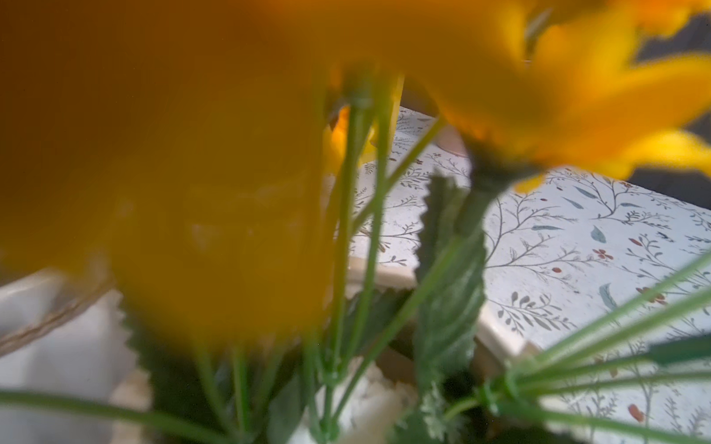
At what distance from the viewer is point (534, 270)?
0.780 ft

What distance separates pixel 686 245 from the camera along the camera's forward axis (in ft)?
0.986

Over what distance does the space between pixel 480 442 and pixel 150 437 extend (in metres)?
0.080

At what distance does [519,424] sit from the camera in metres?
0.078

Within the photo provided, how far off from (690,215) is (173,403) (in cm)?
51.4

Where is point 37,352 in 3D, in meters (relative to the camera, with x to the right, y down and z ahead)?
(-0.073, 0.028, 0.063)

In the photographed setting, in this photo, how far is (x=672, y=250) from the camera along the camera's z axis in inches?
11.39

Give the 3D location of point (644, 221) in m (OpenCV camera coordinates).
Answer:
(0.302, 0.001, 0.330)

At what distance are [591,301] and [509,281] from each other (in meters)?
0.056

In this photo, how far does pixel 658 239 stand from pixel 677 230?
0.145 feet

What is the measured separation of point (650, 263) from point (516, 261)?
12.4 centimetres

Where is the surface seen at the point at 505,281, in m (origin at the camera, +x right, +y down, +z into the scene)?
(0.109, 0.041, 0.222)

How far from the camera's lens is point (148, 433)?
6.6 centimetres

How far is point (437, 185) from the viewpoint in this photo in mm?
73

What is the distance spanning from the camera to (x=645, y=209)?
356 mm

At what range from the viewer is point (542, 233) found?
284 millimetres

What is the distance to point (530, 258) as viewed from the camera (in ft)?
0.820
